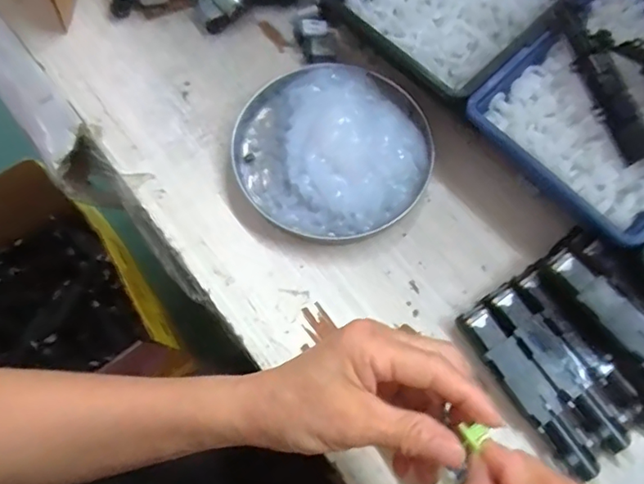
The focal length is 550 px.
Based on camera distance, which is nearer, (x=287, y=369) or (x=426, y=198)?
(x=287, y=369)

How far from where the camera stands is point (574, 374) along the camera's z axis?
0.351m

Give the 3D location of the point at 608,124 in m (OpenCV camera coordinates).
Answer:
(0.193, -0.079, 0.373)

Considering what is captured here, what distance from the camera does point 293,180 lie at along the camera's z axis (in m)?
0.408

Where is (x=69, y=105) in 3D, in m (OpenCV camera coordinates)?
(-0.205, -0.111, 0.452)

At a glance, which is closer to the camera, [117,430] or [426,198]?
[117,430]

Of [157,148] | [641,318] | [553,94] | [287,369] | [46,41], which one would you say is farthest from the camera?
[46,41]

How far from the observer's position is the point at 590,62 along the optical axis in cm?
37.5

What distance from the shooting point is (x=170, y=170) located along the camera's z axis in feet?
1.391

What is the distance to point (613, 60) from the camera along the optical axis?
1.208 feet

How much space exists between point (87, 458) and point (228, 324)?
122mm

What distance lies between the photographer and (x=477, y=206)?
1.457ft

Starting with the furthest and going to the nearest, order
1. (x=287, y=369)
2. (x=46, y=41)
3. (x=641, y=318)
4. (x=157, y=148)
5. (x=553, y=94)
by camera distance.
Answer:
(x=46, y=41) > (x=157, y=148) > (x=553, y=94) > (x=641, y=318) > (x=287, y=369)

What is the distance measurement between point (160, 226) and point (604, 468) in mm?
337

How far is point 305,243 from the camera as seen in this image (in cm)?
40.5

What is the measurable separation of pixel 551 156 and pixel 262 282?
0.711ft

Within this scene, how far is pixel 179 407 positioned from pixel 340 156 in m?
0.204

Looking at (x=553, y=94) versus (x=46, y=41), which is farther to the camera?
(x=46, y=41)

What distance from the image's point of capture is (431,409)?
280 millimetres

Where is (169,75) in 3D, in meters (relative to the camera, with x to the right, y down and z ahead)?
(-0.125, -0.137, 0.458)

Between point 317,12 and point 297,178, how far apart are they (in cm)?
15.2

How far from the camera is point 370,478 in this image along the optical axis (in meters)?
0.343

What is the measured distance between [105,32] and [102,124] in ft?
0.316
